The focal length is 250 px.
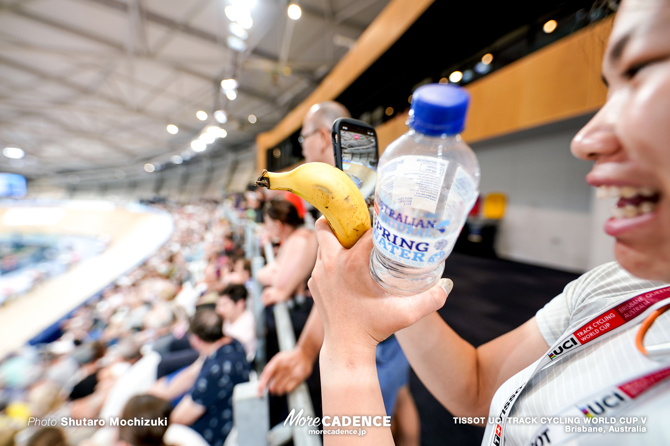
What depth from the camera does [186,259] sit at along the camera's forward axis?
7.55 m

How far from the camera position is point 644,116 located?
0.94ft

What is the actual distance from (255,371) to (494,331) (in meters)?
2.36

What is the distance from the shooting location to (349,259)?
20.6 inches

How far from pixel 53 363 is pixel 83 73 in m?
12.5

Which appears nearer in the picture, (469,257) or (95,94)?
(469,257)

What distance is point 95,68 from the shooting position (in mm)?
9867

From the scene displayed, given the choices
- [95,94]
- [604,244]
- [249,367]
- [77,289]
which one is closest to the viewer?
[249,367]

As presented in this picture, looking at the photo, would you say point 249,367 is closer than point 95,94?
Yes

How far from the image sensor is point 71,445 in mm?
1907

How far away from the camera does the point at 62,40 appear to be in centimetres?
818

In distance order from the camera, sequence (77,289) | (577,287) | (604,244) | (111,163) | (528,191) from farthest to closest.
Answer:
(111,163), (77,289), (528,191), (604,244), (577,287)

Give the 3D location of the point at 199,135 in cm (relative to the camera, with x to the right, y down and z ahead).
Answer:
(-774, -501, 1441)

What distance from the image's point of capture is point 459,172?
0.51 metres

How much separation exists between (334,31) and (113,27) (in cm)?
661

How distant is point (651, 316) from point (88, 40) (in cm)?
1297

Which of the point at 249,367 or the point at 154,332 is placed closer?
the point at 249,367

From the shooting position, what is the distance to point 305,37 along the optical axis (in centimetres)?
720

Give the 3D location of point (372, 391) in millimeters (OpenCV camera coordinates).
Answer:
(66, 302, 452)

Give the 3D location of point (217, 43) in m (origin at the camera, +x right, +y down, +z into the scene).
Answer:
(-3.59, -5.49, 7.71)

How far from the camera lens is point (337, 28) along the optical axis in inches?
271

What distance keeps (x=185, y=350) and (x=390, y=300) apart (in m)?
3.41

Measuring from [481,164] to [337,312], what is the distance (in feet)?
19.8
